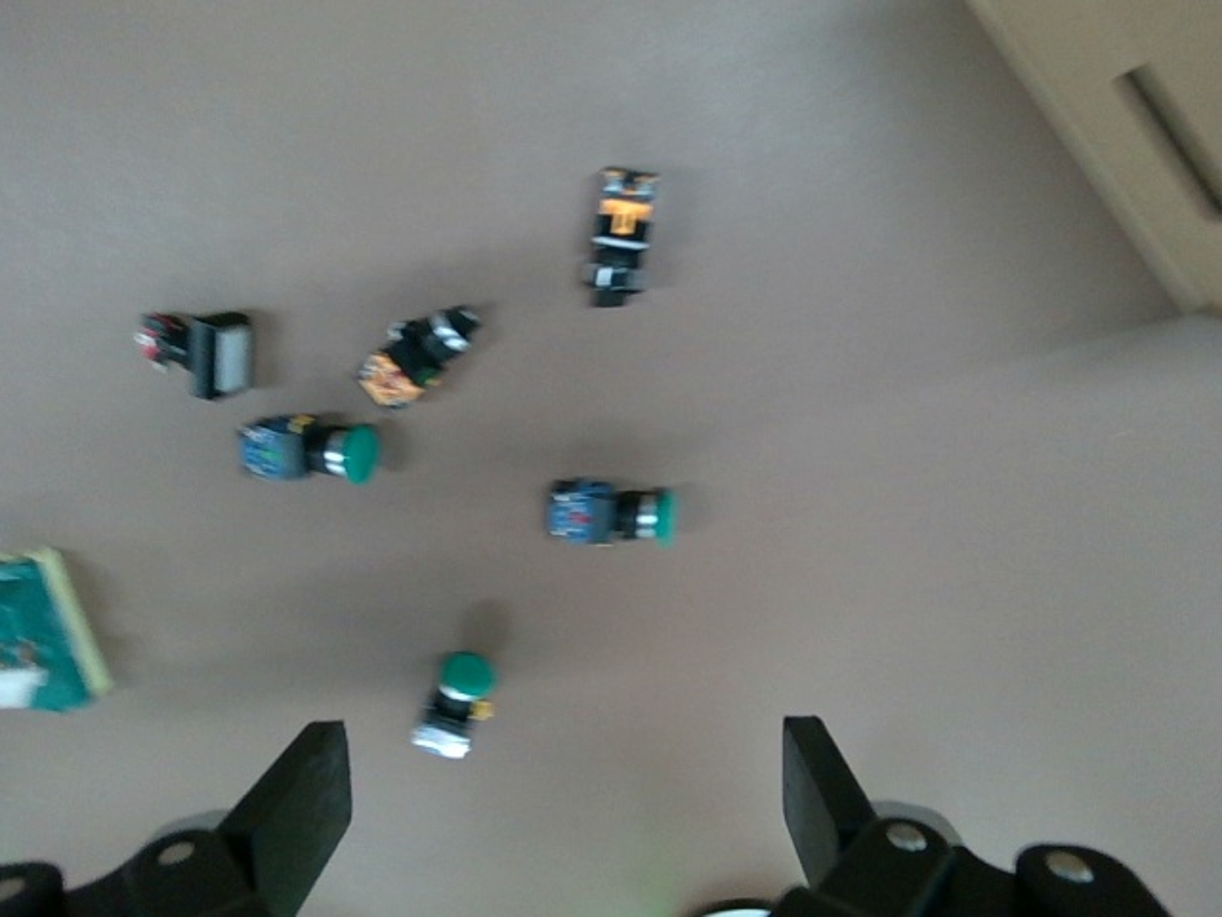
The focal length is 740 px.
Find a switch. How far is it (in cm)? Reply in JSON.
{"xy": [41, 656], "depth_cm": 51.8}
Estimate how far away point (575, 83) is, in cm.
40.7
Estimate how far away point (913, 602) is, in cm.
51.8
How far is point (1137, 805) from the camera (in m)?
0.575
